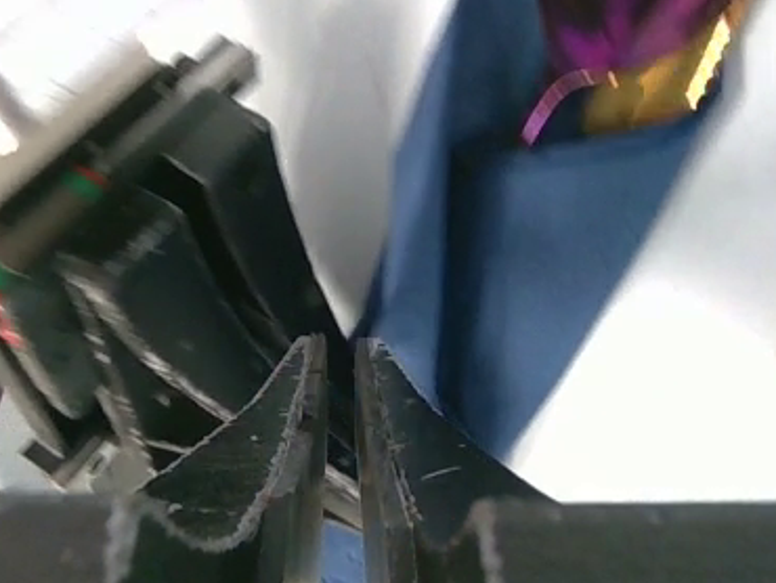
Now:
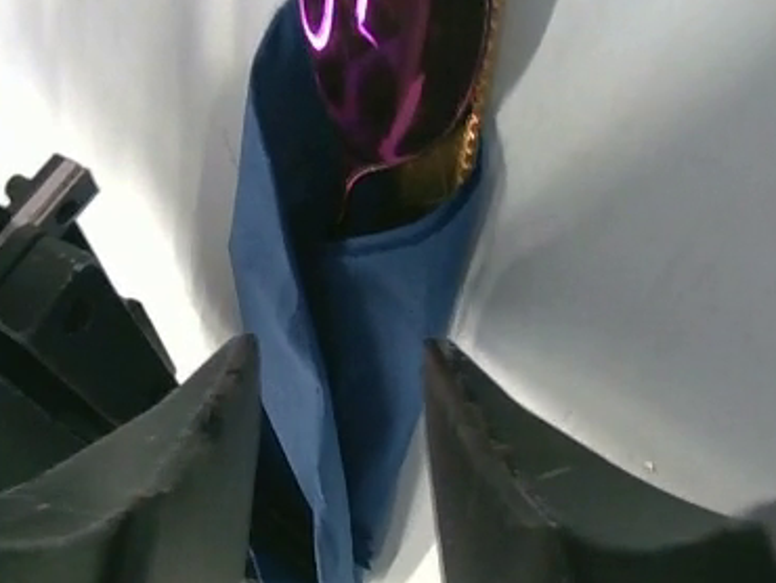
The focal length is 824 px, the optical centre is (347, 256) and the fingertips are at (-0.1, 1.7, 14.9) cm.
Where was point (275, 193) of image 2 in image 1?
[444, 110]
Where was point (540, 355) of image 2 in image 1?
[752, 285]
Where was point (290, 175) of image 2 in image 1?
[468, 91]
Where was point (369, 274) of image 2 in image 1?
[538, 195]
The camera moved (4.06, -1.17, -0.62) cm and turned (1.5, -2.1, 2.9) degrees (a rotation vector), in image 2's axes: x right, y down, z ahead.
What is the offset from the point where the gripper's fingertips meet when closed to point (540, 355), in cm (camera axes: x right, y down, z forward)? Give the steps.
In image 1: (752, 285)
Lens distortion: small
Corrected for the turn = (752, 285) rotated by (-1.5, 2.1, -2.9) degrees = (792, 286)
Disparity in x = 792 - 540 = 252 px
Pixels from centre = 792 - 347 = 445 px
Depth = (focal length * move right - pixels from centre * move ahead) / disparity = (824 * 4.06 - 445 * (-0.62)) / 252 = (3345.44 - (-275.9)) / 252 = 3621.34 / 252 = 14.4 cm
Right of the camera = (x - centre x) * depth / focal length = (540 - 347) * 14.4 / 824 = 3.4 cm
Down from the camera = (y - centre y) * depth / focal length = (355 - 256) * 14.4 / 824 = 1.7 cm
Offset = (right, down, depth) - fingertips = (3.4, 1.7, 14.4) - (-0.1, 1.7, 14.9) = (3.5, 0.0, -0.5) cm
Is that point where the fingertips would close? maybe
